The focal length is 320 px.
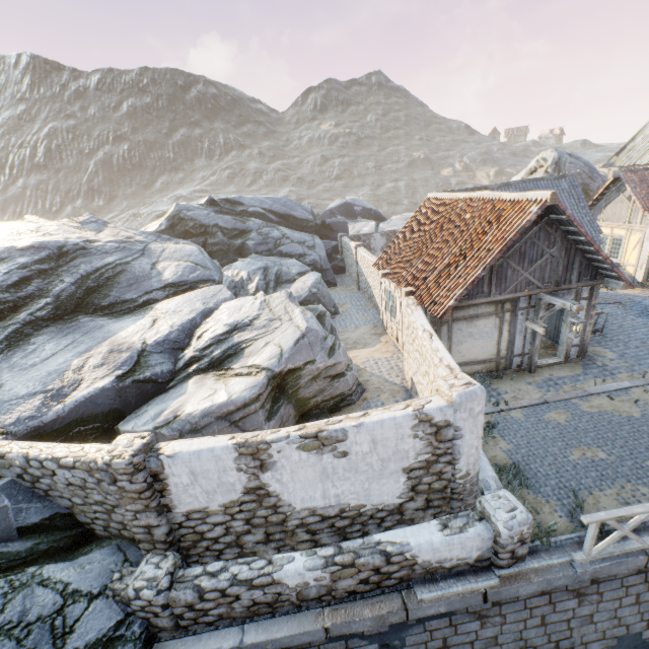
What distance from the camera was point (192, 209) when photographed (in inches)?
936

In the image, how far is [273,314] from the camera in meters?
11.2

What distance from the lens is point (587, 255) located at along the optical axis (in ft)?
32.4

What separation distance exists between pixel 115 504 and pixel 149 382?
412cm

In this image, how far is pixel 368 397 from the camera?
11.4 m

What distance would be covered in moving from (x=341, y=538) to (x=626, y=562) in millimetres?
5216

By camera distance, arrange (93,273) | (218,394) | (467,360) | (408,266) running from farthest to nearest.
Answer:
(93,273) > (408,266) > (467,360) > (218,394)

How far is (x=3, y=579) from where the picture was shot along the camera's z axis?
16.9ft

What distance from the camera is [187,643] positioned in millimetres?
5559

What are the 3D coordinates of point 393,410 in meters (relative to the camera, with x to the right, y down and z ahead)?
(1.27, 1.57, 5.93)

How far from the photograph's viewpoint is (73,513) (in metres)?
6.49

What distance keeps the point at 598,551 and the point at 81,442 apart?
38.8 ft

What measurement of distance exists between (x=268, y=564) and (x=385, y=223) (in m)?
32.1

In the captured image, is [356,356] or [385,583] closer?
[385,583]

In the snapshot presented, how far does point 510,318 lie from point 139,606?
1183 cm

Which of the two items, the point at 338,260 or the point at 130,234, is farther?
the point at 338,260

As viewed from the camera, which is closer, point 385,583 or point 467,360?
point 385,583

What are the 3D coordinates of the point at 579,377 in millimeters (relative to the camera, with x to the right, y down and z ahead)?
(8578, 1791, 10914)

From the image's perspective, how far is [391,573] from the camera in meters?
5.82

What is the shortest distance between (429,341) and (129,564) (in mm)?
7880

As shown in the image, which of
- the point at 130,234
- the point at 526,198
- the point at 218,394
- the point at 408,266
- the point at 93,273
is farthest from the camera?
the point at 130,234

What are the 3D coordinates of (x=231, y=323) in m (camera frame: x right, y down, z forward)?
(-3.14, -0.02, 10.97)

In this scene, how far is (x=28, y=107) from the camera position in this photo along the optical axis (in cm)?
7962
